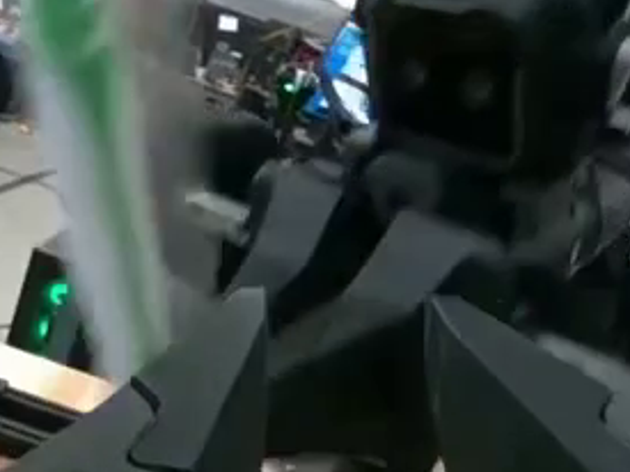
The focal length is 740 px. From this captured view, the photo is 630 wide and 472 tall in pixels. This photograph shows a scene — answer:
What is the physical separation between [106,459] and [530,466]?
40mm

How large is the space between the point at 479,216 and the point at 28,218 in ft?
13.95

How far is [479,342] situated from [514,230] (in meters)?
0.10

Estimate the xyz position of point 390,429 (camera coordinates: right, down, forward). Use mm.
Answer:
(17, 44, 170)

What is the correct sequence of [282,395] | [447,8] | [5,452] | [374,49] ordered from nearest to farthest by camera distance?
[282,395], [447,8], [374,49], [5,452]

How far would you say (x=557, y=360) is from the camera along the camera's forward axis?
0.274ft

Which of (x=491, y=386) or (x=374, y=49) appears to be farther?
(x=374, y=49)

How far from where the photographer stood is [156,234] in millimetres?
113

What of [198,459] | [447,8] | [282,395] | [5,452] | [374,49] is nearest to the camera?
[198,459]

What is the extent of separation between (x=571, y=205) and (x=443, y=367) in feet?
0.39

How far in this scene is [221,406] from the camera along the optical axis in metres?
0.07

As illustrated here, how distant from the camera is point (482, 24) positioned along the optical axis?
170mm

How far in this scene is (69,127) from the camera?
0.10 metres

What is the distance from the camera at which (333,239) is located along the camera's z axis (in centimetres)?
18.3

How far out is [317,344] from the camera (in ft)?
0.50

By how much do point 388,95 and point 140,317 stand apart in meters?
0.11

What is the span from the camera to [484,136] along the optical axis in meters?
0.19

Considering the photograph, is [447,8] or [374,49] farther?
[374,49]

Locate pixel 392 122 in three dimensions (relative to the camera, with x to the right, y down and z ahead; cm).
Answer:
(2.1, -3.1, 20.4)

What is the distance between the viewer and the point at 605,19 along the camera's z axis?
6.99 inches

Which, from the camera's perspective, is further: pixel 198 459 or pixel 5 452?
pixel 5 452

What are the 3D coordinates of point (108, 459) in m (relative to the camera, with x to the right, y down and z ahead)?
(-0.017, 0.018, 0.061)

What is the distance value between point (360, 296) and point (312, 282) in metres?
0.02
